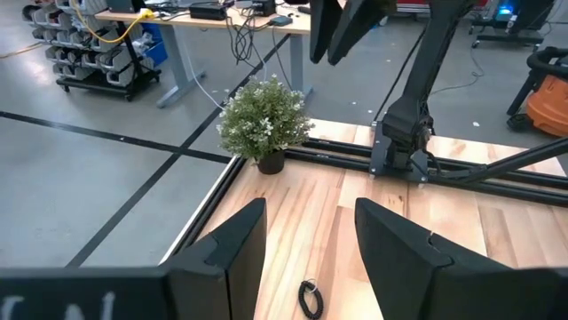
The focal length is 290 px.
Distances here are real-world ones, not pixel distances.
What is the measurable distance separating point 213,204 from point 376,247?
574 mm

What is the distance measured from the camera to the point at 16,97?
2.949 m

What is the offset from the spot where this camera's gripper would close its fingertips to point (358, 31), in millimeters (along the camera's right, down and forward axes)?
(56, -139, 152)

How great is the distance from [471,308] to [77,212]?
7.170 feet

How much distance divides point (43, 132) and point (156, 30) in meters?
1.580

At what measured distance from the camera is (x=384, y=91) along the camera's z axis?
8.922 ft

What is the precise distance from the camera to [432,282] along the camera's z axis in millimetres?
60

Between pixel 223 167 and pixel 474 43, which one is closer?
pixel 223 167

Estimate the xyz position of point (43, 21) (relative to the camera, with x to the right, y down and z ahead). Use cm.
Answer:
(-211.6, -122.8, 248.6)

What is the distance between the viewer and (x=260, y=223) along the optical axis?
8.7cm

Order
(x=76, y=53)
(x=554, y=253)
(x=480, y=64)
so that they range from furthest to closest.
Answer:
(x=480, y=64), (x=76, y=53), (x=554, y=253)

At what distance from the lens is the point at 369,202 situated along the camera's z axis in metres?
0.100

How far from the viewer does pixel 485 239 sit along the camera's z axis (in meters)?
0.535

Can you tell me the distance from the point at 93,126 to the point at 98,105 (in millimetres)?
380

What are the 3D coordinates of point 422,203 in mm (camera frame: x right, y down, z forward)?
(290, 86, 607)

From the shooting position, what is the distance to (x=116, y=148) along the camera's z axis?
223.5 centimetres

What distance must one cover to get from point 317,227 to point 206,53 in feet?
11.465

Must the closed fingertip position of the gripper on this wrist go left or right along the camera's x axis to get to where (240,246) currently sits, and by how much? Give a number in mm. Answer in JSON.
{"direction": "left", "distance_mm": 21}

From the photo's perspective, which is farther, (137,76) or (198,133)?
(137,76)

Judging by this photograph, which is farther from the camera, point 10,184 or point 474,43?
point 474,43

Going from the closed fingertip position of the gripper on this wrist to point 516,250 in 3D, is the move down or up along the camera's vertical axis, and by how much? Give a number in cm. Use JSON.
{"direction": "down", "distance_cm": 14.0}

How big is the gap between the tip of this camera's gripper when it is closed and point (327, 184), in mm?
560

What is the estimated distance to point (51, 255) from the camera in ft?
5.070

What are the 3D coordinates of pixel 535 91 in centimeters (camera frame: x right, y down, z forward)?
(178.0, -50.9, 202.9)

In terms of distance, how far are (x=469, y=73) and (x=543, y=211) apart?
2857mm

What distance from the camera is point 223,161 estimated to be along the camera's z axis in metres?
2.058

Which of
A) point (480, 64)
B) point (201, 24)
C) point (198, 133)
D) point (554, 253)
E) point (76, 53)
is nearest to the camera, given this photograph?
point (554, 253)
